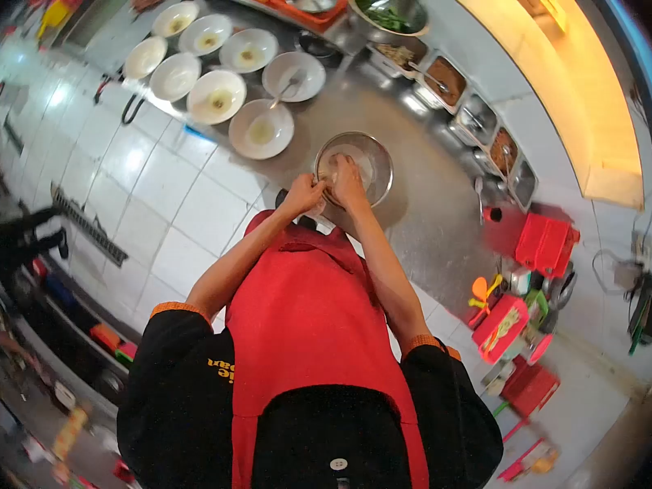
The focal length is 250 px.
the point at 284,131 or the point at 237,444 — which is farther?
the point at 284,131

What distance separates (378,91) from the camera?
0.675 meters

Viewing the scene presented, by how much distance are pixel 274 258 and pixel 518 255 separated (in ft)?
3.252

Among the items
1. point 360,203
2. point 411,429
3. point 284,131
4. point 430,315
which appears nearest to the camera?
point 411,429

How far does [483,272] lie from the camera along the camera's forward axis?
2.848 ft

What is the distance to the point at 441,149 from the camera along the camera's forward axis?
73.3cm

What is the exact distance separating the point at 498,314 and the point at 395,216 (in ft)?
2.405

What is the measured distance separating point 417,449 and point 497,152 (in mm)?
858

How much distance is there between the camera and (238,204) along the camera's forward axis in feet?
4.685

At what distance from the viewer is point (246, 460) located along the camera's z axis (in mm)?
132

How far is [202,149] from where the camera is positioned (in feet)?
4.304

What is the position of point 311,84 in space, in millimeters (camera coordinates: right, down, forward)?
(-37, -425, 572)

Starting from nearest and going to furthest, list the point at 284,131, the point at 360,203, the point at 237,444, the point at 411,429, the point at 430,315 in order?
the point at 237,444
the point at 411,429
the point at 360,203
the point at 284,131
the point at 430,315

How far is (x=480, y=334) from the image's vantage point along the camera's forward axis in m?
0.926

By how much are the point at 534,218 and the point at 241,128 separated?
1.102 m

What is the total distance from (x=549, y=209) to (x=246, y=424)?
3.713ft

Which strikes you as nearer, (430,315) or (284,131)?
(284,131)

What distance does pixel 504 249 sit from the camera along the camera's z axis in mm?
885

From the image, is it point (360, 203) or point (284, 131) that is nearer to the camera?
point (360, 203)

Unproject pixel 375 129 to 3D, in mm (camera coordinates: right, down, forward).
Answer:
(152, -347, 695)

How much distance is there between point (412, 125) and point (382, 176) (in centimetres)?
23.1

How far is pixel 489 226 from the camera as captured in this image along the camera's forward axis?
0.818m

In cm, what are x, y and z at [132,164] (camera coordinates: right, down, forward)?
(-128.5, -53.7, 125.1)
